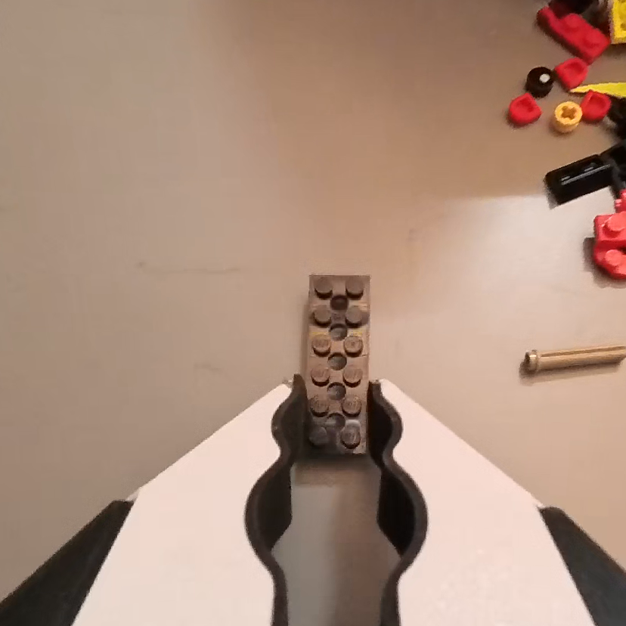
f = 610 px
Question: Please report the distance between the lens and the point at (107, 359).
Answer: 17.1 cm.

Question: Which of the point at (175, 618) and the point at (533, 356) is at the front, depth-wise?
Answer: The point at (175, 618).

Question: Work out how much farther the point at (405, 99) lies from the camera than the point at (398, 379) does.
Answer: 3.6 cm.

